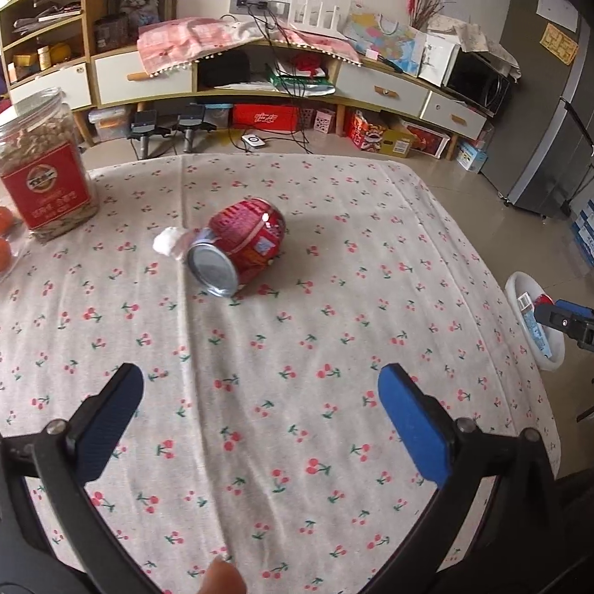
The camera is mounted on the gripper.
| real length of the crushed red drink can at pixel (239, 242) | 9.2 centimeters |
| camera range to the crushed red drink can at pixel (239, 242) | 23.3 centimeters |
